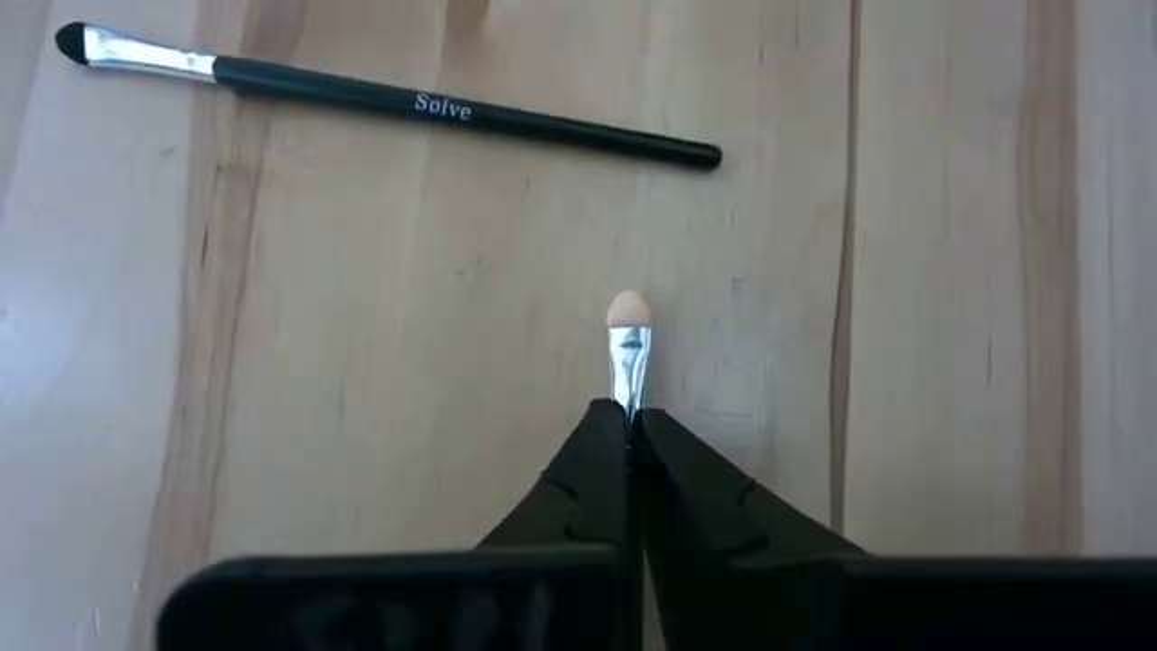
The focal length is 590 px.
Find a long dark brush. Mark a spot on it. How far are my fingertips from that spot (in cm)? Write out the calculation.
Where the fingertips would meet: pixel (637, 433), depth ≈ 11.0 cm
Long dark brush: pixel (389, 98), depth ≈ 11.6 cm
Forward = object depth - fingertip depth = 11.6 - 11.0 = 0.6 cm
Right of the fingertips ≈ -4.9 cm
Down from the fingertips ≈ -6.5 cm
Straight-line distance = √(forward² + right² + down²) = √(0.6² + (-4.9)² + (-6.5)²) = 8.2 cm
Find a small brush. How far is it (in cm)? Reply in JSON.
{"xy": [628, 353], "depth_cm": 11.0}
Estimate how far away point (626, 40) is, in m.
0.12
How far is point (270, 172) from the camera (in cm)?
11.8
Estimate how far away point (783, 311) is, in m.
0.11
